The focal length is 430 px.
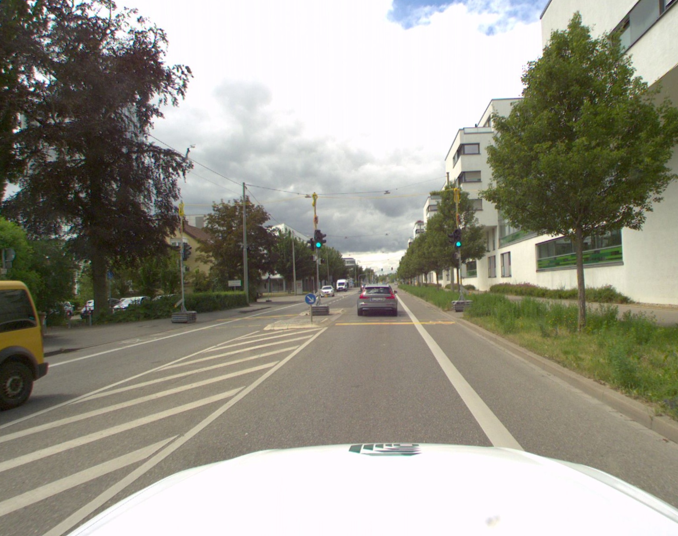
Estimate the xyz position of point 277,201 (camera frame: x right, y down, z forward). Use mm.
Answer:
(-2949, -3213, 21743)

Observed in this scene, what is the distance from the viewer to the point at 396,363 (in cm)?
808

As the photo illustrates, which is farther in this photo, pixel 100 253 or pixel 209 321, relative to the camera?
pixel 100 253

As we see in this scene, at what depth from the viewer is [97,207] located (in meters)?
29.9

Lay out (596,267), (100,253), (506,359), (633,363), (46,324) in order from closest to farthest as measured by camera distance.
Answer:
1. (633,363)
2. (46,324)
3. (506,359)
4. (596,267)
5. (100,253)

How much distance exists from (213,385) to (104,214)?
73.6 ft

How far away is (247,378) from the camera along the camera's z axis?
724 cm

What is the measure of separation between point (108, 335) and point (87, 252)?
880cm

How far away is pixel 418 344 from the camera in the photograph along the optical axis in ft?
34.2

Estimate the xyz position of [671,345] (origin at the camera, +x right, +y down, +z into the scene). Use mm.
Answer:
(6033, 1398, 7194)

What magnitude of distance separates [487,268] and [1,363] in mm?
46607

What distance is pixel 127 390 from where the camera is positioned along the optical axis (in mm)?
6816

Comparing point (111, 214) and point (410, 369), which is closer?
point (410, 369)

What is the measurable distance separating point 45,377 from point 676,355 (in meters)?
10.1

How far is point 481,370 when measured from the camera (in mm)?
7111

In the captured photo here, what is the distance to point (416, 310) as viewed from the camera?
2347 centimetres

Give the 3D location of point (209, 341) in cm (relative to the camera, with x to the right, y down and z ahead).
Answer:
(-374, 214, 1287)

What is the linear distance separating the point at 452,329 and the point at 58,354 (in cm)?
1028

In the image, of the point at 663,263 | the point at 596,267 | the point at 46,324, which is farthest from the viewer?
the point at 596,267

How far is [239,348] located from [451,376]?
19.1ft

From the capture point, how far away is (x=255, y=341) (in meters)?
12.0

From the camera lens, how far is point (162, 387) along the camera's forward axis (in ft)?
22.6
